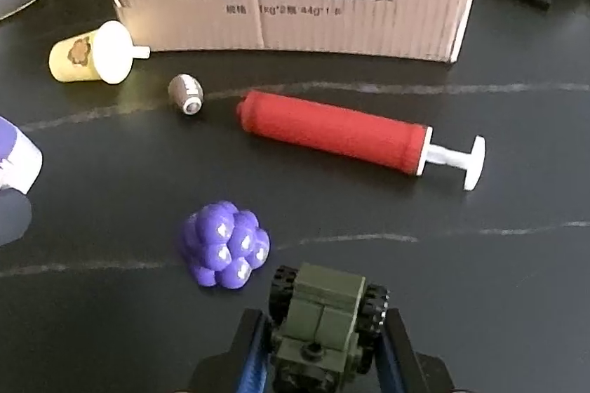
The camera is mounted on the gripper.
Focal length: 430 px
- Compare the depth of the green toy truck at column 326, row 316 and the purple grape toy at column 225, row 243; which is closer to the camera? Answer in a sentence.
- Between the green toy truck at column 326, row 316 and the purple grape toy at column 225, row 243, the one closer to the camera is the green toy truck.
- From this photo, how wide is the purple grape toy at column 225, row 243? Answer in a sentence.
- Measured across, the purple grape toy at column 225, row 243 comes to 0.037 m.
